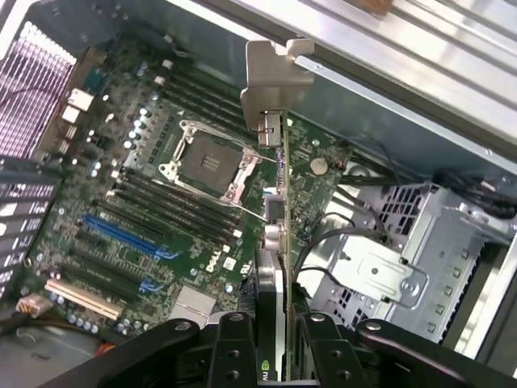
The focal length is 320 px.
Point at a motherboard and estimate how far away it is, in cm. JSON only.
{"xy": [151, 234], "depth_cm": 36.0}
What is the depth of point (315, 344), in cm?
8.8
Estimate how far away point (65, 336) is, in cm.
34.1
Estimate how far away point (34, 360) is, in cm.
29.5
